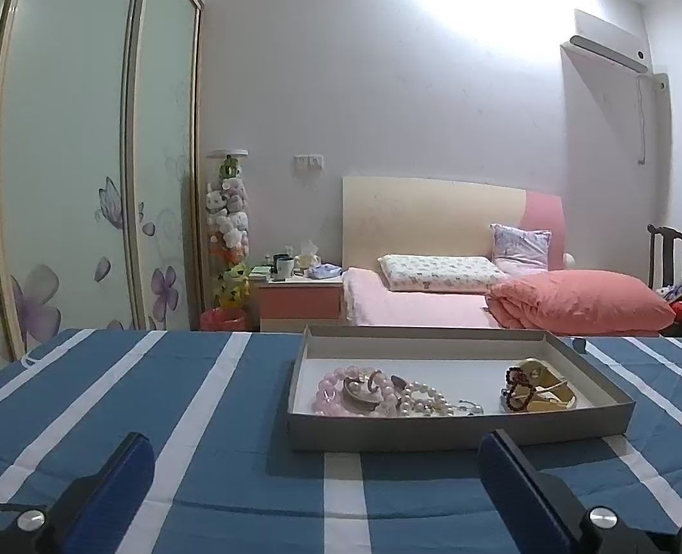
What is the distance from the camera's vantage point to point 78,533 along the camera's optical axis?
0.053 meters

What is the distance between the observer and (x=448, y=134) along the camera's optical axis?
225.4 cm

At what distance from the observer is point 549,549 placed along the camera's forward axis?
59 millimetres

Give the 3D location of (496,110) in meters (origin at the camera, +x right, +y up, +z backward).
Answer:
(0.991, 1.081, -2.233)

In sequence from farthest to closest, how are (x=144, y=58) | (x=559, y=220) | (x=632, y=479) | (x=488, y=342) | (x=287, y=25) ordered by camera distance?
(x=559, y=220), (x=287, y=25), (x=144, y=58), (x=488, y=342), (x=632, y=479)

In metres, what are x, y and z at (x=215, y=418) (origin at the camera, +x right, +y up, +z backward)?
(-0.112, -0.124, -0.322)

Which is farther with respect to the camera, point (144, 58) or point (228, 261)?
point (228, 261)

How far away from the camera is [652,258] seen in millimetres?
2023

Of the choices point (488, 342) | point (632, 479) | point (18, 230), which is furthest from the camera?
point (18, 230)

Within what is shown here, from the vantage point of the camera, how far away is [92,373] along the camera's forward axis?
15.42 inches

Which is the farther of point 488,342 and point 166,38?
point 166,38

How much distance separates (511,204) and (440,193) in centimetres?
47.0

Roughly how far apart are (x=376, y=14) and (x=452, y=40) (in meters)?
0.498

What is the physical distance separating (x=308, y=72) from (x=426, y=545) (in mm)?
2416

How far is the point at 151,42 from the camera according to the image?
1440mm

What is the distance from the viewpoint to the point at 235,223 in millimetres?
2108

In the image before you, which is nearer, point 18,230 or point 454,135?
point 18,230

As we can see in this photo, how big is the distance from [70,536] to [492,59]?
9.151 ft

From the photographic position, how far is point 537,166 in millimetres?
2306

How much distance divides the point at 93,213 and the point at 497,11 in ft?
8.719

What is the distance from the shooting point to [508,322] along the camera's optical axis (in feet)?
4.815

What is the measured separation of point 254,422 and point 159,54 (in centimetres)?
191.5

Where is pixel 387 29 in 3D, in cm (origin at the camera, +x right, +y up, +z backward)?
(31.0, 156.0, -211.0)
